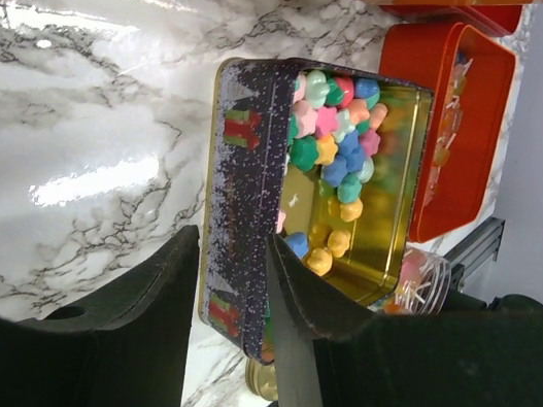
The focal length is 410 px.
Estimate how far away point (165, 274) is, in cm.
10.0
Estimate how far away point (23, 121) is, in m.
0.161
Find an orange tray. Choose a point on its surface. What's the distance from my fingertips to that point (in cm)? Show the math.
Where the fingertips would meet: pixel (230, 241), depth ≈ 14.9 cm
Orange tray: pixel (417, 51), depth ≈ 31.9 cm
Ahead = object depth − fingertip depth = 31.9 − 14.9 = 17.0 cm
Right of the fingertips ≈ 14.2 cm
Down from the fingertips ≈ -13.0 cm
Total distance = √(ahead² + right² + down²) = √(17.0² + 14.2² + (-13.0)²) = 25.7 cm
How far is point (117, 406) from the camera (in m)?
0.064
